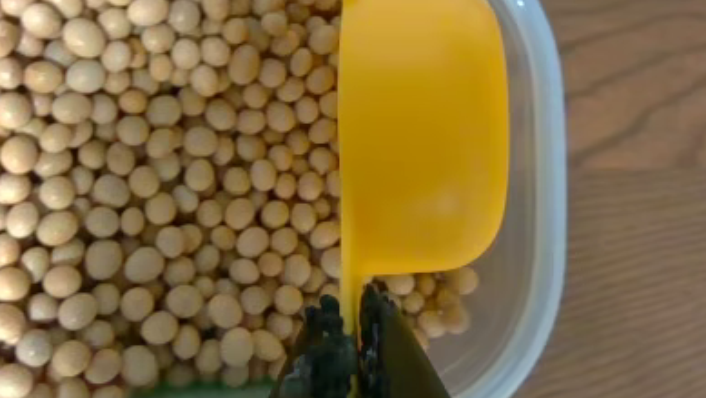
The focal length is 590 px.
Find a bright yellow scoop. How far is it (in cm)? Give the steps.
Position in the image: (421, 48)
Opposite edges: (340, 153), (507, 153)
Apparent size = 507 - 340 = 167 px
Physical size ≈ 3.0 cm
Depth = focal length · physical size / apparent size = 590 · 3.0 / 167 = 10.6 cm
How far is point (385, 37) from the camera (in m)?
0.100
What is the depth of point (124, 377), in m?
0.117
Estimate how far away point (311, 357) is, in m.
0.076
